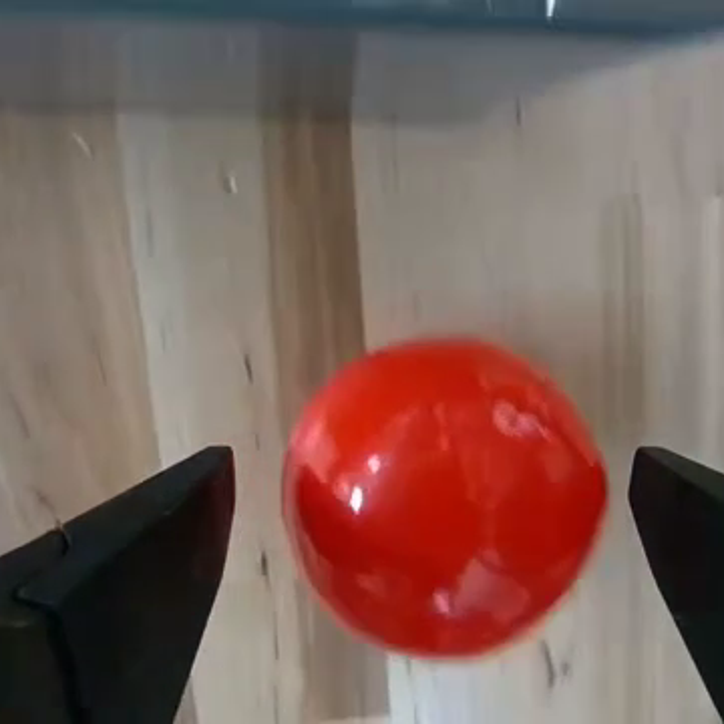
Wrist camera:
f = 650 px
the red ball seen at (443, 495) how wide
51 mm
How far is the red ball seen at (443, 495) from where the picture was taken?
95 mm
